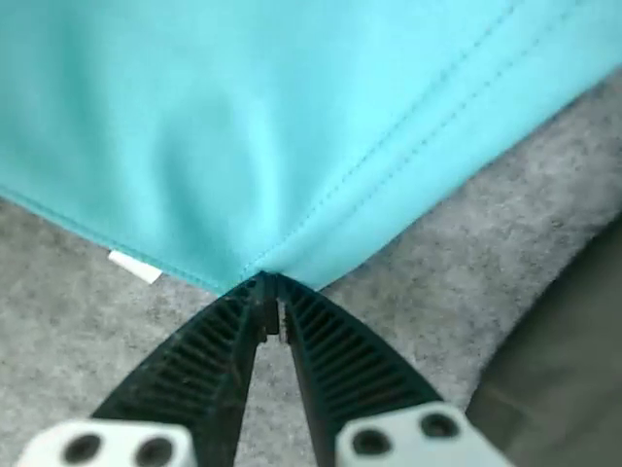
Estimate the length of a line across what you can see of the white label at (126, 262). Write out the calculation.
Real size ≈ 1.5 cm
Edge pixels: (109, 254), (158, 278)
Apparent size = √((158 − 109)² + (278 − 254)²) = 55 px
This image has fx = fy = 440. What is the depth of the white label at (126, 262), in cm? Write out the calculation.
Distance = focal length × real size ÷ apparent size = 440 × 1.5 ÷ 55 = 12.0 cm
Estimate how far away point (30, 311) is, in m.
0.137
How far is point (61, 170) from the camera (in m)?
0.119
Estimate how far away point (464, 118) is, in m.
0.107
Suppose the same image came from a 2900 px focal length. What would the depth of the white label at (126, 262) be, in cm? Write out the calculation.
Distance = focal length × real size ÷ apparent size = 2900 × 1.5 ÷ 55 = 79.1 cm
